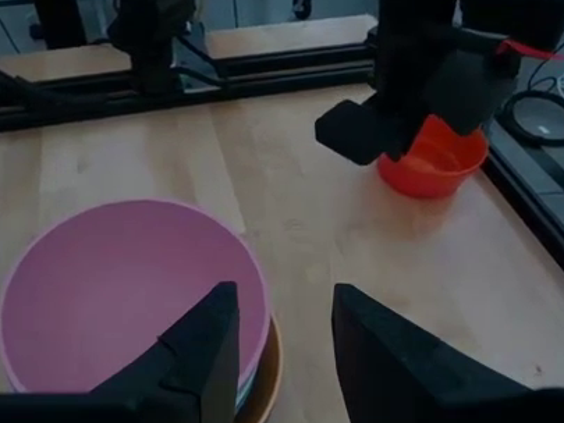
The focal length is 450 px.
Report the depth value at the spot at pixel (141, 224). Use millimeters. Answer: 301 mm
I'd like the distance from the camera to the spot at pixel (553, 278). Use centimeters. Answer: 47.7 cm
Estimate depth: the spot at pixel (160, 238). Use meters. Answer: 0.308 m
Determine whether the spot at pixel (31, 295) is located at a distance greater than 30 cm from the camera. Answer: no
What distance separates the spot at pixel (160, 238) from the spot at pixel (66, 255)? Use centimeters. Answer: 6.3 cm
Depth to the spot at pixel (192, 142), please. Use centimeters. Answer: 56.7 cm
